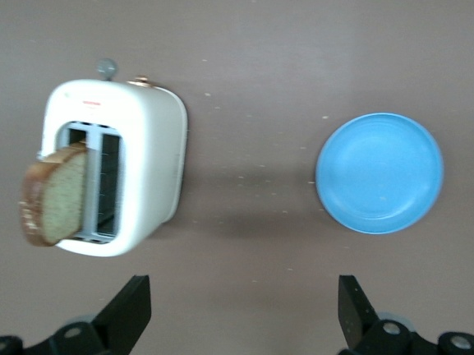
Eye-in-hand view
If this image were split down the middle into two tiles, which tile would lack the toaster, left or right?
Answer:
right
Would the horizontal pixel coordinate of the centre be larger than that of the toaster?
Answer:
yes
